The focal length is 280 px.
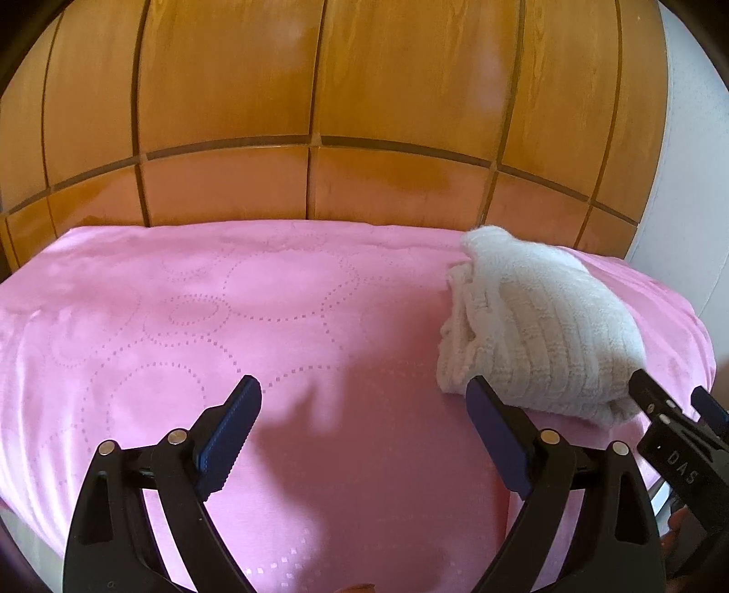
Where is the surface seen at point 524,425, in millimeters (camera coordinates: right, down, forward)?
(51, 39, 73)

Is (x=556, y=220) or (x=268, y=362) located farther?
(x=556, y=220)

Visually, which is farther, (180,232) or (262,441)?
(180,232)

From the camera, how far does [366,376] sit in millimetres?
229

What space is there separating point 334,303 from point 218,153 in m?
0.391

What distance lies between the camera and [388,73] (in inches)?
15.05

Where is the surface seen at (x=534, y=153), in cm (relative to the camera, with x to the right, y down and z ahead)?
(40.3, -35.2, 50.4)

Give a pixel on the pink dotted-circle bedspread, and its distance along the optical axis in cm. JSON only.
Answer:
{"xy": [283, 319], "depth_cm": 27.0}

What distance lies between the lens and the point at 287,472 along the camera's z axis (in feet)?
0.500

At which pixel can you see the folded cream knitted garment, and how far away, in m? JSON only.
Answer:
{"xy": [547, 329], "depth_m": 0.181}

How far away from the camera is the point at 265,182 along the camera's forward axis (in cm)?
48.1

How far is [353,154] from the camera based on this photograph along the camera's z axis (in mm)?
478

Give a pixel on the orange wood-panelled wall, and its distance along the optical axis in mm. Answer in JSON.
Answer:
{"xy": [365, 114], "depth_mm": 432}

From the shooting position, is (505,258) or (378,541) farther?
(505,258)

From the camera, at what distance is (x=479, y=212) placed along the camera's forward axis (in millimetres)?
586

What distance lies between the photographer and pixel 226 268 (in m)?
0.342

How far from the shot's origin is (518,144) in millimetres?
491

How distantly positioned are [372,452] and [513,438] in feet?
0.421

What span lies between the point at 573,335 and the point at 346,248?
13.10 inches

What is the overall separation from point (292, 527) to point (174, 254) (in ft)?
1.327
